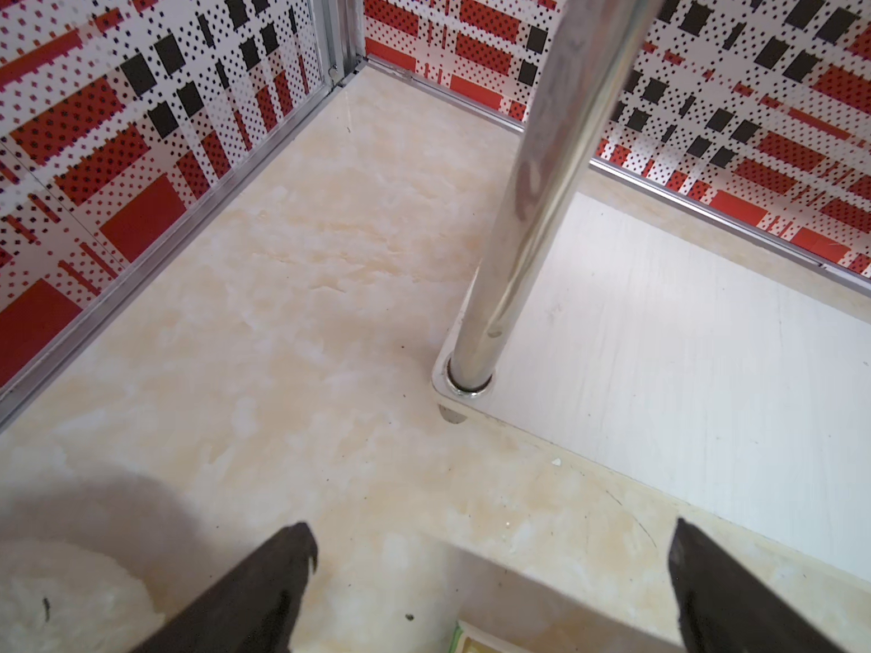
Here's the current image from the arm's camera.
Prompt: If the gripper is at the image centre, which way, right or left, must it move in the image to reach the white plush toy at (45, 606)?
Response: left

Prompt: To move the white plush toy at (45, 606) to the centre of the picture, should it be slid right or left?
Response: right

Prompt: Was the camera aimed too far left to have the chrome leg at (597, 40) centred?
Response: yes

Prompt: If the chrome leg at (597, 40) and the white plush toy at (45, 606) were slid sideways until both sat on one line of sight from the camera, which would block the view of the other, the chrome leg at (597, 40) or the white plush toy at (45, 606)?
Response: the chrome leg

